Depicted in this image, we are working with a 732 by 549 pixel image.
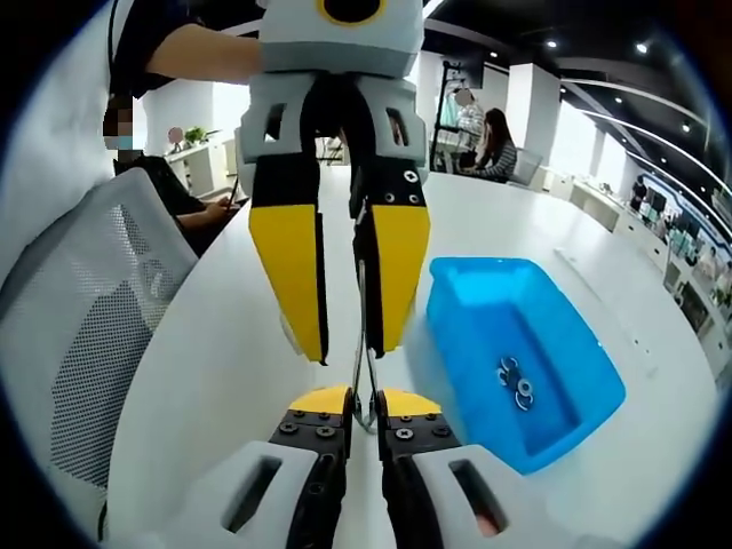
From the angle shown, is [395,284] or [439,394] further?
[439,394]

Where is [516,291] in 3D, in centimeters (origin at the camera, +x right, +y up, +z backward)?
(15.2, -1.2, -21.4)

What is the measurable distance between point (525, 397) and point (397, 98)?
0.21m

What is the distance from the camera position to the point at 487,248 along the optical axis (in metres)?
0.32

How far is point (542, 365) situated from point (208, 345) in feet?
0.94

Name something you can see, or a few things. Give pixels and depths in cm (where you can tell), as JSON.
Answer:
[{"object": "container", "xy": [480, 297], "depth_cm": 21.3}, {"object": "mesh chair", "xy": [80, 297]}]

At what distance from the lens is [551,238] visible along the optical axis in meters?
0.39

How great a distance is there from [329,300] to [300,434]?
0.517 feet

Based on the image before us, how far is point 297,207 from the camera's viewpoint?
69 mm

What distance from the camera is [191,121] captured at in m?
2.58

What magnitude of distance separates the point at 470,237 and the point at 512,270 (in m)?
0.15

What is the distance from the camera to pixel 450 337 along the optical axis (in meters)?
0.16

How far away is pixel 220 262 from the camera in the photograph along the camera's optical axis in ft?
0.84

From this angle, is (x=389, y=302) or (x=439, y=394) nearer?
(x=389, y=302)

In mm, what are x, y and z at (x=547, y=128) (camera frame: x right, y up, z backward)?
(3008, 2524, -2593)

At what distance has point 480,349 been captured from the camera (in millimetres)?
121

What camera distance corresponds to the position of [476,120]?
157.7 centimetres

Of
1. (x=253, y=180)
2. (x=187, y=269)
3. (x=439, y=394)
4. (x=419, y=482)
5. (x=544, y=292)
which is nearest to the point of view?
(x=419, y=482)
